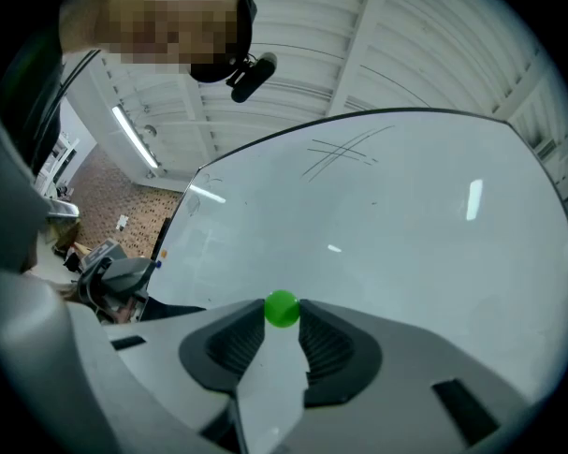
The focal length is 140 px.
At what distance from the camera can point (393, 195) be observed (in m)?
0.174

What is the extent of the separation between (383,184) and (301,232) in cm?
14.8

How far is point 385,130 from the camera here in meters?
0.228

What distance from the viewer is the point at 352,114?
0.971 feet

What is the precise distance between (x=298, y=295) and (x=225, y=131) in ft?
7.343

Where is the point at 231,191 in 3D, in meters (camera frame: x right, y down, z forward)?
(-0.139, -0.095, 0.358)

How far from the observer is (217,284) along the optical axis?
241mm

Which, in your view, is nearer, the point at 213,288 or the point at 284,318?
the point at 284,318

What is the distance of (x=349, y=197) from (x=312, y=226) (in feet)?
0.243

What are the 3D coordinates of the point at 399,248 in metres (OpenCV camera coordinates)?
(0.141, 0.026, 0.145)

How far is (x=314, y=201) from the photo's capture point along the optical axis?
0.228 metres

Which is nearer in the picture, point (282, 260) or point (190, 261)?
point (282, 260)

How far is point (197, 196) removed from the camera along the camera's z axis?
18.11 inches

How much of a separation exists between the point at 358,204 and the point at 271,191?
169 mm

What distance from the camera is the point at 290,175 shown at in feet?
0.926

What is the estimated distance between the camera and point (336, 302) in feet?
0.495

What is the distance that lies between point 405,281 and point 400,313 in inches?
1.44

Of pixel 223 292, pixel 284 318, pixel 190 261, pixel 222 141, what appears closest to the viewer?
pixel 284 318

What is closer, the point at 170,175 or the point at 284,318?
the point at 284,318

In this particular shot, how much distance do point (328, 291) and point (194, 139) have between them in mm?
2670

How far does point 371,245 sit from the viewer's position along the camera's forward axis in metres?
0.161

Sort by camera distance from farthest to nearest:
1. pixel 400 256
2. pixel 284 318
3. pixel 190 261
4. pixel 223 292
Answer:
pixel 190 261 → pixel 223 292 → pixel 400 256 → pixel 284 318

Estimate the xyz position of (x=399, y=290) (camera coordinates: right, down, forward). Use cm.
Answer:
(13.0, 7.2, 12.6)
